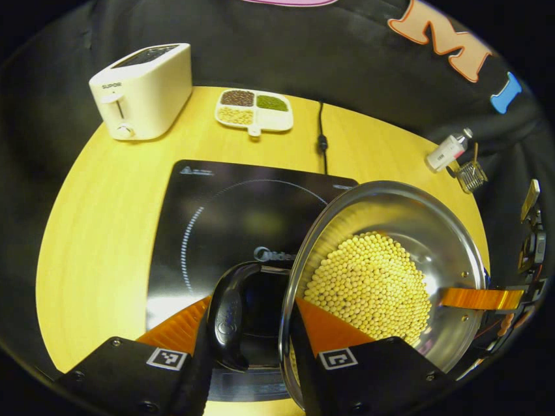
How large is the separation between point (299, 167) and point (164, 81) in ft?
0.94

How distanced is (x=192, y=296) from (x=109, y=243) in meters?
0.16

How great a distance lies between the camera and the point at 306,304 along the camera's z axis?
131 mm

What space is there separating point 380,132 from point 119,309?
70.8cm

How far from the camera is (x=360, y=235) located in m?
0.23

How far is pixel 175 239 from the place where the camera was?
20.3 centimetres

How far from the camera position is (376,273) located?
21.4 centimetres

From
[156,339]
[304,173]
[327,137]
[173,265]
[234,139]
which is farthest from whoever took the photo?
[327,137]

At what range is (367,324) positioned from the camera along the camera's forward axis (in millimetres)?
185

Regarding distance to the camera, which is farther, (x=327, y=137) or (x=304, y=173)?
(x=327, y=137)

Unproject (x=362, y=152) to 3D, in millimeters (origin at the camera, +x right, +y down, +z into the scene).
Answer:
(196, -142, 433)

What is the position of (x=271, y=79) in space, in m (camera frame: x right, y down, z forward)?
(-0.004, -0.347, 0.406)

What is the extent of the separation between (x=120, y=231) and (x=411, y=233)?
39.4 centimetres

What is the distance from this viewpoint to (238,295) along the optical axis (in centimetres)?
11.8

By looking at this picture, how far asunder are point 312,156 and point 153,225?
29.9 cm

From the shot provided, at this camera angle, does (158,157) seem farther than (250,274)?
Yes

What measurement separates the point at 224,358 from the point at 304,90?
1.852 feet

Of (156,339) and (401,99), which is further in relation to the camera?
(401,99)

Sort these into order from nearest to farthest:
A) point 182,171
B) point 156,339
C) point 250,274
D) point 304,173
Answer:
point 156,339, point 250,274, point 182,171, point 304,173

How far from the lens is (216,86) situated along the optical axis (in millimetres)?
418

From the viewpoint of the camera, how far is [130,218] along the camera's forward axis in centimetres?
24.1

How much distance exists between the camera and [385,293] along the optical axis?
0.680 ft

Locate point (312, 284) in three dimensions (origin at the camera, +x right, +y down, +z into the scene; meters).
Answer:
(0.036, 0.085, 0.192)
